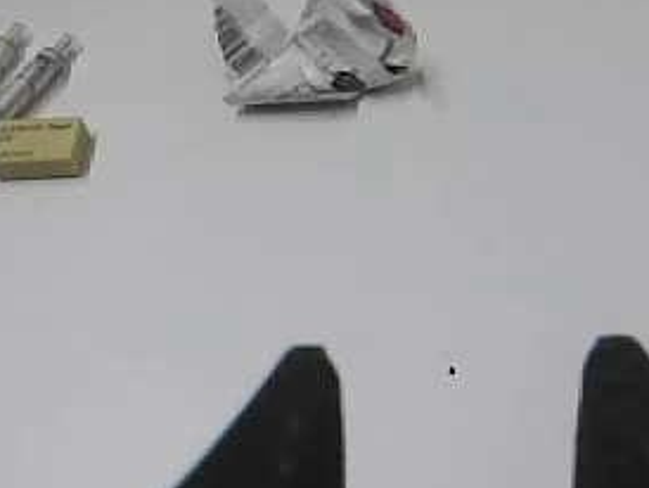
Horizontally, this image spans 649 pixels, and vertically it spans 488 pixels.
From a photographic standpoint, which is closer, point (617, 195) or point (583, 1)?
point (617, 195)

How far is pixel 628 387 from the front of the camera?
104mm

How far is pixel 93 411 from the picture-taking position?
1.251ft

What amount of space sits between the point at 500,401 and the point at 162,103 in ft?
0.59

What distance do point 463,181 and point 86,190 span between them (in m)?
0.14

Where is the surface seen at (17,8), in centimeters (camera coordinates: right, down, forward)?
(-12.5, -9.7, 49.6)

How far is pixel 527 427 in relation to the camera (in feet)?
1.16

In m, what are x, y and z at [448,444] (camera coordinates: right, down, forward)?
(0.038, 0.061, 0.355)

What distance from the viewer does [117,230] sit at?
42.1 centimetres

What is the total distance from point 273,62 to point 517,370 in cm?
15.6

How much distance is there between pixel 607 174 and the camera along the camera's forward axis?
0.40 m

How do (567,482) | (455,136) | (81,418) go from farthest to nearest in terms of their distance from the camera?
(455,136) → (81,418) → (567,482)

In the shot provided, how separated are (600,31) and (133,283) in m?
0.20

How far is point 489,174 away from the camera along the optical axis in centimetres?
41.1

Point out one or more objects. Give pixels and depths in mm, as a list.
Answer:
- waste paper (316,48): 436 mm

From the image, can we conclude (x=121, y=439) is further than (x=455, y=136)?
No

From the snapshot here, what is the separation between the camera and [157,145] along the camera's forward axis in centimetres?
44.1

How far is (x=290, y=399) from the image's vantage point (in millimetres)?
105
